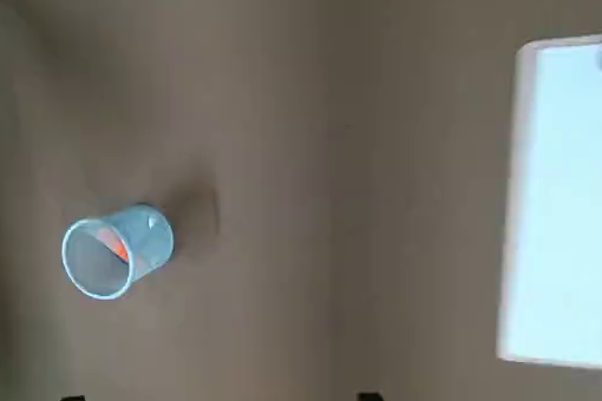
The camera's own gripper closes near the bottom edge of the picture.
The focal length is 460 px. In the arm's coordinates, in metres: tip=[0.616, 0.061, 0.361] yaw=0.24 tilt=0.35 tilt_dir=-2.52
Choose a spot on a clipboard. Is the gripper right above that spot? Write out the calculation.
Clipboard: at (563, 304)
Spot straight below the gripper: (351, 211)
Offset right in the image ≈ 0.208 m
Offset up in the image ≈ -0.082 m
Image right, in the arm's axes = (cos(yaw), sin(yaw)) = (cos(0.24), sin(0.24)) = (0.971, 0.238)
Image up, in the arm's axes = (-sin(yaw), cos(yaw)) = (-0.238, 0.971)
Move = offset right × image right + offset up × image up = 0.208 × (0.971, 0.238) + (-0.082) × (-0.238, 0.971) = (0.221, -0.030) m
Target = tip + move = (0.616, 0.061) + (0.221, -0.030) = (0.837, 0.031) m
Distance to move = √(0.221² + (-0.030)²) = 0.223 m
Lined up (within 0.02 m)? 0.223 ≥ 0.02, so no
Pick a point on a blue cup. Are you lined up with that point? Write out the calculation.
Blue cup: at (110, 251)
Spot straight below the gripper: (351, 211)
Offset right in the image ≈ -0.276 m
Offset up in the image ≈ -0.057 m
Image right, in the arm's axes = (cos(yaw), sin(yaw)) = (cos(0.24), sin(0.24)) = (0.971, 0.238)
Image up, in the arm's axes = (-sin(yaw), cos(yaw)) = (-0.238, 0.971)
Move = offset right × image right + offset up × image up = -0.276 × (0.971, 0.238) + (-0.057) × (-0.238, 0.971) = (-0.254, -0.121) m
Target = tip + move = (0.616, 0.061) + (-0.254, -0.121) = (0.362, -0.060) m
Distance to move = √((-0.254)² + (-0.121)²) = 0.281 m
Lined up (within 0.02 m)? 0.281 ≥ 0.02, so no
